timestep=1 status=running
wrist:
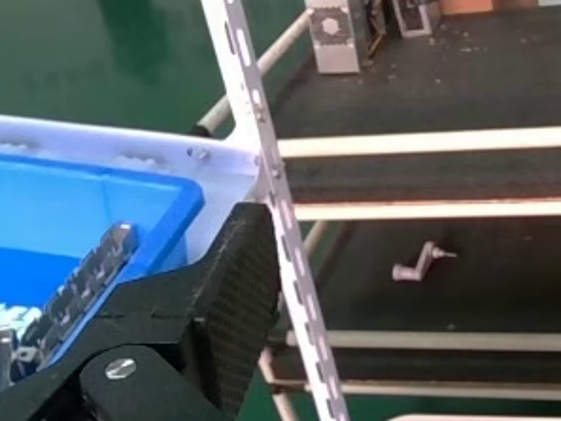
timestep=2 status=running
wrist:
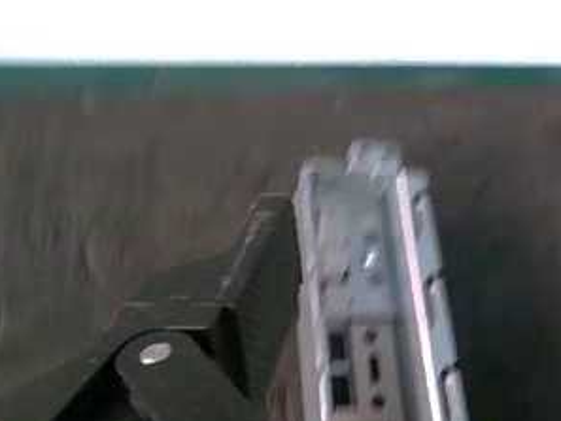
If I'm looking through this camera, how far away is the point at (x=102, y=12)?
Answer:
0.35m
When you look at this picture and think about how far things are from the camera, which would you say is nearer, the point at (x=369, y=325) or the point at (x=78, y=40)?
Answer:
The point at (x=369, y=325)
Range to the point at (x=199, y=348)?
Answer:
0.12m
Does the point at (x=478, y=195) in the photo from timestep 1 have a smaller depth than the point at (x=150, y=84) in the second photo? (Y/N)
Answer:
N
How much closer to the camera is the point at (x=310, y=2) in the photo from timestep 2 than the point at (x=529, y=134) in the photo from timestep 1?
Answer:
0.74m
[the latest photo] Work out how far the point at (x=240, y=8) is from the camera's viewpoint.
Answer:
0.37m
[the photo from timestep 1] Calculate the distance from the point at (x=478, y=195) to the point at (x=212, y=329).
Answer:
1.04m
